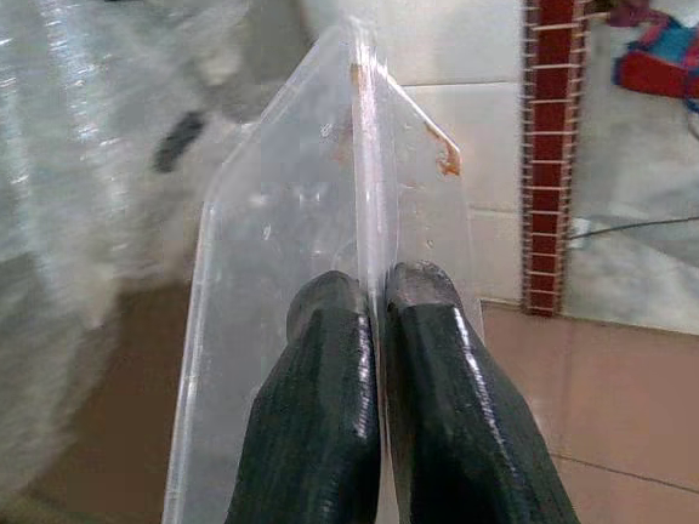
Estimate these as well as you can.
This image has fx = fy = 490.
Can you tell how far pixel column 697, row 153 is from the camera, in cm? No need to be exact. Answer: 103 centimeters
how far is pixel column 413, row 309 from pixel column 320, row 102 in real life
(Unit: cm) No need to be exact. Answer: 10 centimeters
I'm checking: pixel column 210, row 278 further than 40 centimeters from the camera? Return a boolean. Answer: false
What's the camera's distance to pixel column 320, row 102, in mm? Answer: 154 millimeters
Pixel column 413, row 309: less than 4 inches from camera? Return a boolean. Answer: true
